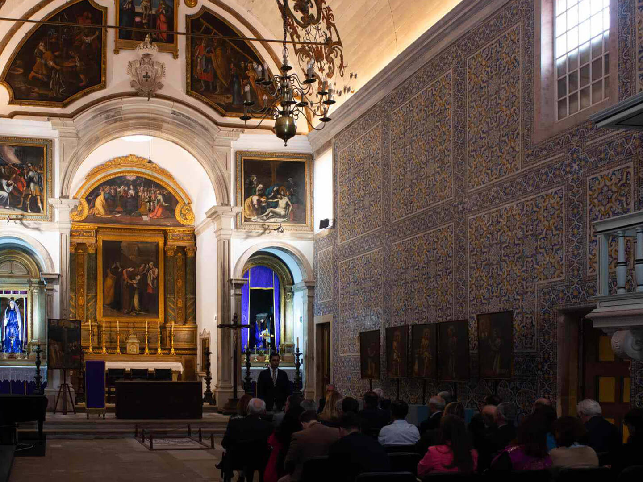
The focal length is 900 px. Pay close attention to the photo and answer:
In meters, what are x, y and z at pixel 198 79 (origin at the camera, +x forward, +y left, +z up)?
(23.39, 3.19, 4.20)

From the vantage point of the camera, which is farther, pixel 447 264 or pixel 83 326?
pixel 83 326

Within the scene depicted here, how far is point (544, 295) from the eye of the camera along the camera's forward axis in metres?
12.5

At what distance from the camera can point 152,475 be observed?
12.0m

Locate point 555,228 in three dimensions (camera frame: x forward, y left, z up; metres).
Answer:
(12.32, -3.16, 0.17)

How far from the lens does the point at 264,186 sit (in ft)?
76.9

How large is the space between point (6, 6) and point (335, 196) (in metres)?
8.86

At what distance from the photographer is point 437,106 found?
16.2 metres

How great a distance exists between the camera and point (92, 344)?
2754 cm

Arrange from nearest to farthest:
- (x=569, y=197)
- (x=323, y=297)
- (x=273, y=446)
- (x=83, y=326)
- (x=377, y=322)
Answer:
(x=273, y=446) < (x=569, y=197) < (x=377, y=322) < (x=323, y=297) < (x=83, y=326)

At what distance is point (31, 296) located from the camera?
25.7m

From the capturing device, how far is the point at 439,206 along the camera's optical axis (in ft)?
52.5

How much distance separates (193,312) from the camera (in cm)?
2877

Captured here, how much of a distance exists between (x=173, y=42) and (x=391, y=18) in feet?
23.7

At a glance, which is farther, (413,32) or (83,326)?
(83,326)

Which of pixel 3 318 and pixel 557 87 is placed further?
pixel 3 318

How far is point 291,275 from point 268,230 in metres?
3.03

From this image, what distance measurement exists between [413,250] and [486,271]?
292 cm

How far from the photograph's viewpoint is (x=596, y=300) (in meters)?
9.29

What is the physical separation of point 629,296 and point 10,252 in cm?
2059

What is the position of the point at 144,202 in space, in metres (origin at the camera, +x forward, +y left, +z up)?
(28.42, 5.58, 1.21)

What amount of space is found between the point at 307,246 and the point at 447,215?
26.6ft

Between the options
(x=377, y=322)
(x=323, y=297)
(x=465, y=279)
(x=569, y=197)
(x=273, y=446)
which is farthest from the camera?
(x=323, y=297)
